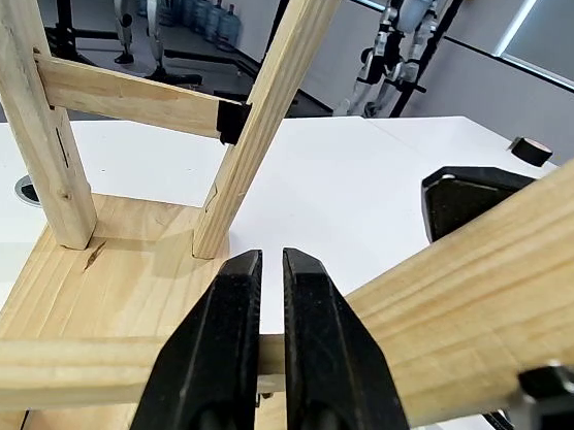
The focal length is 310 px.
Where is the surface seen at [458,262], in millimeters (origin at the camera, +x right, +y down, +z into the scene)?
(48, 13, 88)

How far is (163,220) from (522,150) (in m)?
1.073

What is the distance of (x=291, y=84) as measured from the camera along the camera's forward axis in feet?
0.612

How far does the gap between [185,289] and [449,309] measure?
0.203 meters

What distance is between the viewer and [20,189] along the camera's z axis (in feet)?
0.900

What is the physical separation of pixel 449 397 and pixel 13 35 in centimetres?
22.3

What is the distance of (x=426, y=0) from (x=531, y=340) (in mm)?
2154

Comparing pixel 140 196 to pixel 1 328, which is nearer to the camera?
pixel 1 328

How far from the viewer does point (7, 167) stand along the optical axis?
0.950 feet

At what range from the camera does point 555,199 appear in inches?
3.08

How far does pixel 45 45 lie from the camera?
6.66 inches

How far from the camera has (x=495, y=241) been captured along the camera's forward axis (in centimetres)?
8.3

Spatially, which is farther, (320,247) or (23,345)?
(320,247)

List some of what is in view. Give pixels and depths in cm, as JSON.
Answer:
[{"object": "thin crossbar", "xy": [54, 369], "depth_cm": 7.7}]

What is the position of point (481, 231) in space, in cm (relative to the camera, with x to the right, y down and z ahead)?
(5.3, 0.5, 8.7)

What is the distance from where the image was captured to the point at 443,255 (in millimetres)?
96

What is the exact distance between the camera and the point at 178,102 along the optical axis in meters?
0.188

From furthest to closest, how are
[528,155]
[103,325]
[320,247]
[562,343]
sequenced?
[528,155] > [320,247] > [103,325] > [562,343]
